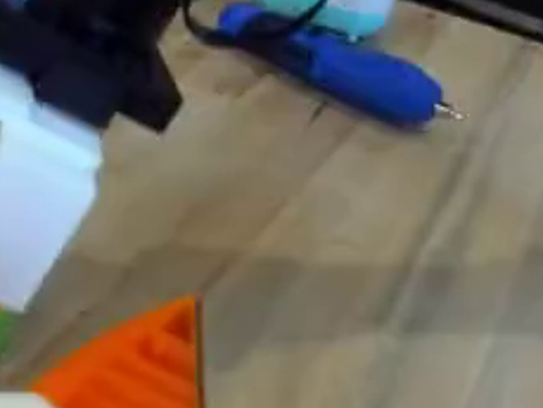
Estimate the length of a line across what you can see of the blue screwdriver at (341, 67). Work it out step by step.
Real span ≈ 21.4 cm
Edges: (222, 16), (457, 117)
Span in pixels = √((457 − 222)² + (117 − 16)²) = 256 px
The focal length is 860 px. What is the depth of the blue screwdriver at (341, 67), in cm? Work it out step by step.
Distance from the camera = focal length × real span ÷ span in pixels = 860 × 21.4 ÷ 256 = 71.9 cm
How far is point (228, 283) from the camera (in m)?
0.476
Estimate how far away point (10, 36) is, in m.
0.258
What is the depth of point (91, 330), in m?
0.426
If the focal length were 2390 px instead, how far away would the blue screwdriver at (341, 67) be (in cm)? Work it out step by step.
Distance from the camera = focal length × real span ÷ span in pixels = 2390 × 21.4 ÷ 256 = 199.8 cm
